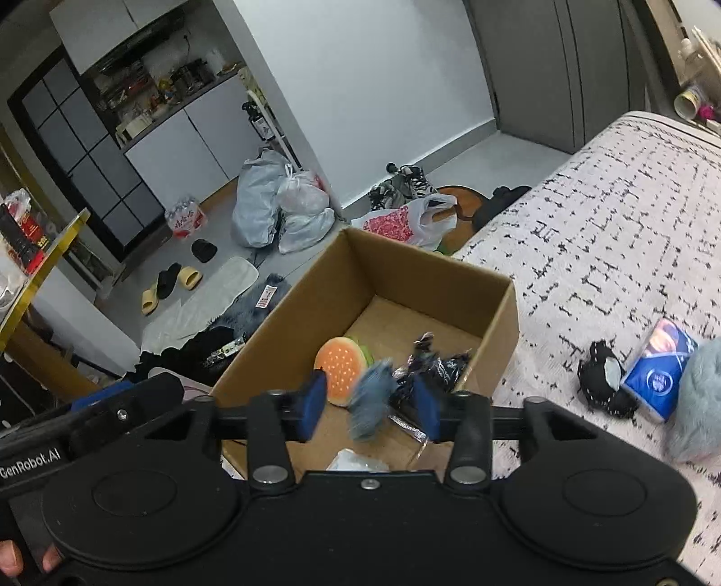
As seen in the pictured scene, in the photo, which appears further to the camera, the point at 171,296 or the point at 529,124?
the point at 171,296

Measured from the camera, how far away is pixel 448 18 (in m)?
1.030

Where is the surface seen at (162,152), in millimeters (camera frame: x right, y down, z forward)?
(-1369, -953, 1761)

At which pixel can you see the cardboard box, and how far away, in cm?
(501, 316), 19.3 cm

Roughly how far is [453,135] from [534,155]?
381 mm

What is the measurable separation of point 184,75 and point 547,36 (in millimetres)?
2256

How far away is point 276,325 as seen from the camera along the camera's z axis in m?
0.262

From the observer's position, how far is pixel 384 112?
3.836 ft

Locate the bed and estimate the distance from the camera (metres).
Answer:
(608, 217), 0.313 metres

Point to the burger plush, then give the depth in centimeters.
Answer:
[339, 368], 27.7 centimeters

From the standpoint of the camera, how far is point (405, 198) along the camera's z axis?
1231mm

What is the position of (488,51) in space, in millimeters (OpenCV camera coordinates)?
(534, -1108, 1148)

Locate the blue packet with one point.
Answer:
(663,370)

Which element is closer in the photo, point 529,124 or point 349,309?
point 349,309

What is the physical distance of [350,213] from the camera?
1.314m

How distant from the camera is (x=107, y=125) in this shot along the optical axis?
1.704 meters

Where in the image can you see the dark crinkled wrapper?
[427, 364]

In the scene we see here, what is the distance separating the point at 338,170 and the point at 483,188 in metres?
0.564

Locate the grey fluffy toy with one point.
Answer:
[696, 402]

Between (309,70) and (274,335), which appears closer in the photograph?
(274,335)

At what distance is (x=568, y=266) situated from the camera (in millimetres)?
296

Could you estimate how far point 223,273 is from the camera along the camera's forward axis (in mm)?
1447

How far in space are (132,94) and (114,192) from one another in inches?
32.35
